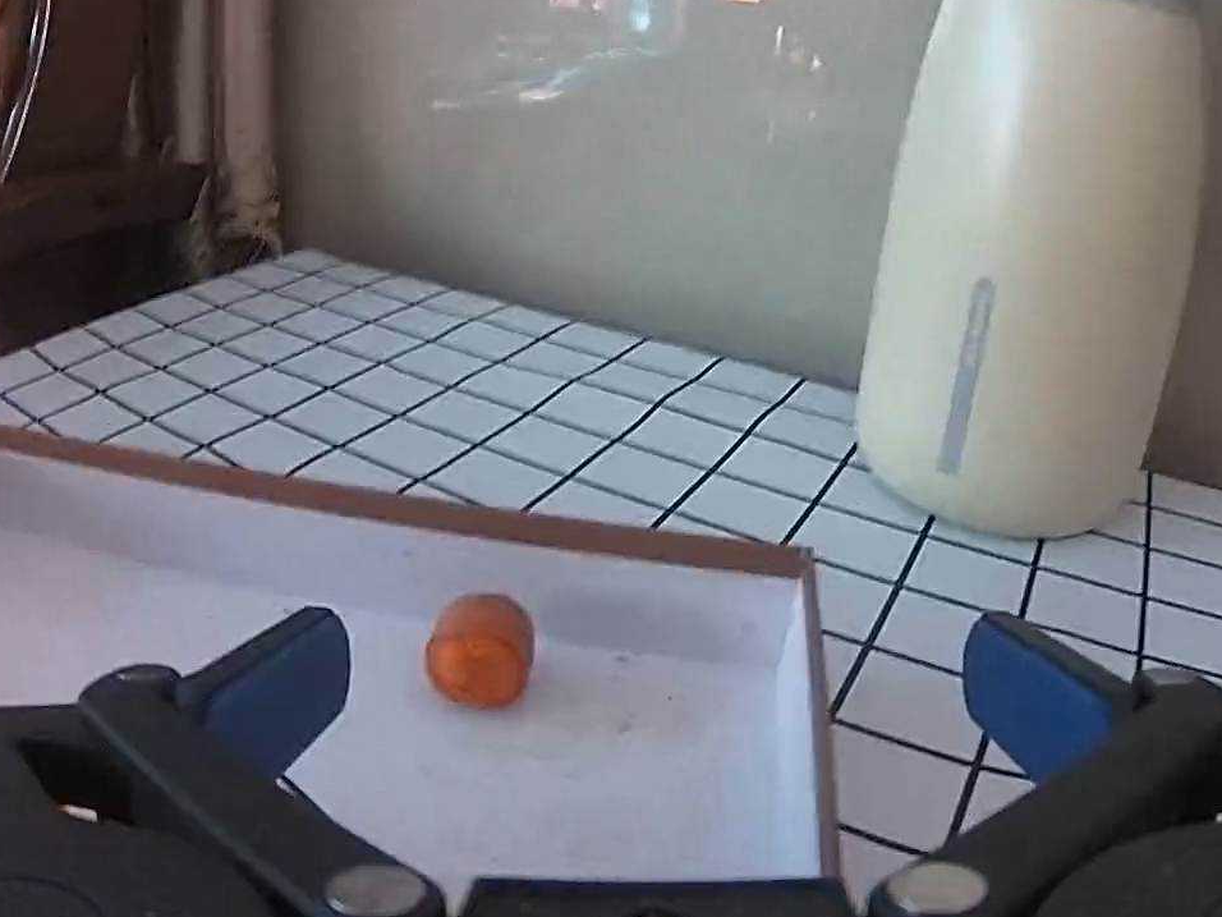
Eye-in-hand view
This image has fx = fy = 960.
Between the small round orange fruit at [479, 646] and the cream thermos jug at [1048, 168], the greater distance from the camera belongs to the cream thermos jug.
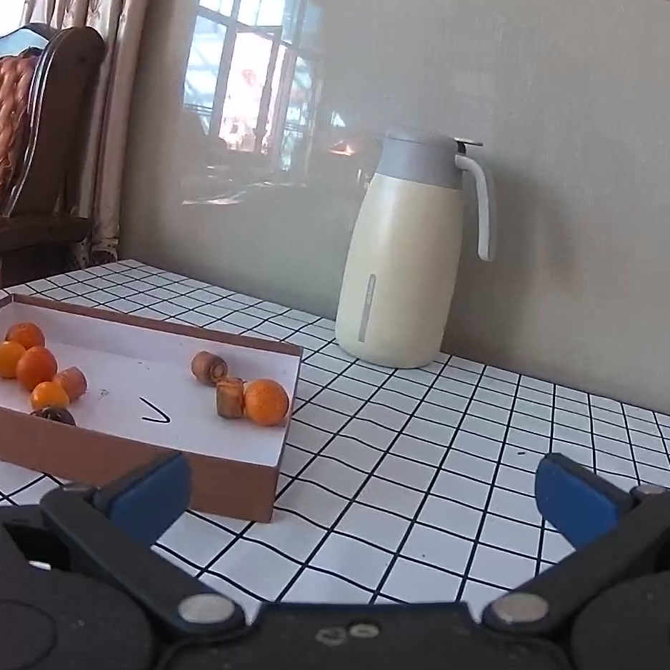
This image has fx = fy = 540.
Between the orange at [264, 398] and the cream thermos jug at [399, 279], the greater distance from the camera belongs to the cream thermos jug.
